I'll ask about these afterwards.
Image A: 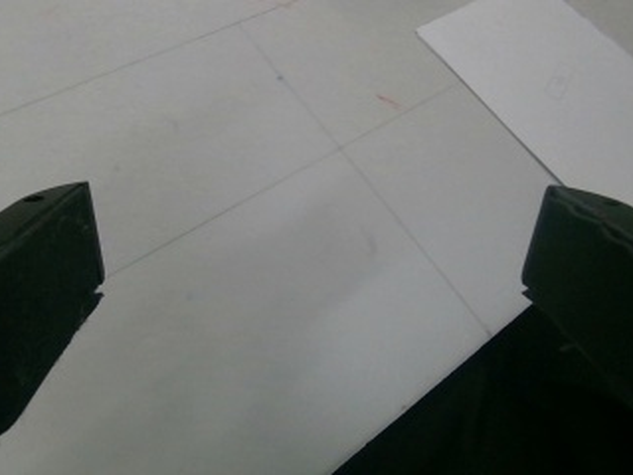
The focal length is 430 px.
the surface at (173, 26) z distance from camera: 9 inches.
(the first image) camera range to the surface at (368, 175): 8 inches.
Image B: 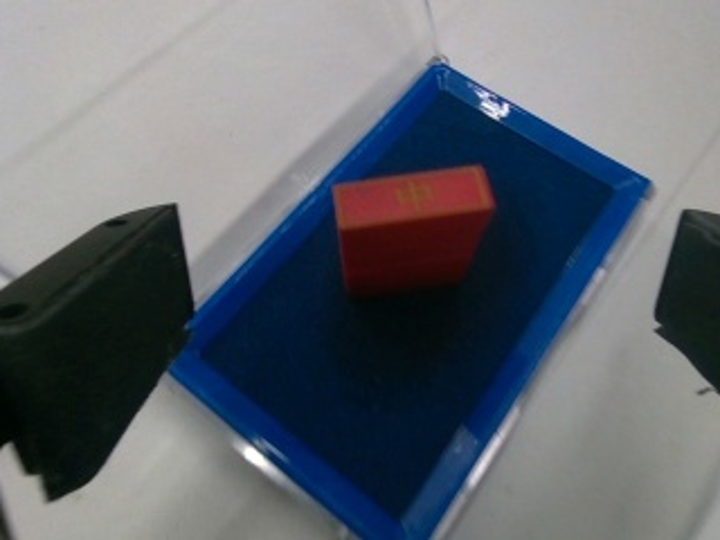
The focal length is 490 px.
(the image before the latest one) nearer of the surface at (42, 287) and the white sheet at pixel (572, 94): The surface at (42, 287).
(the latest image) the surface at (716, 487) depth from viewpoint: 5 inches.
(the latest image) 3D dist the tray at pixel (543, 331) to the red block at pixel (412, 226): 2 inches.
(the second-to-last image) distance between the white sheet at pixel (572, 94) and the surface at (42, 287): 11 inches.
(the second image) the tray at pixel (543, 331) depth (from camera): 5 inches.
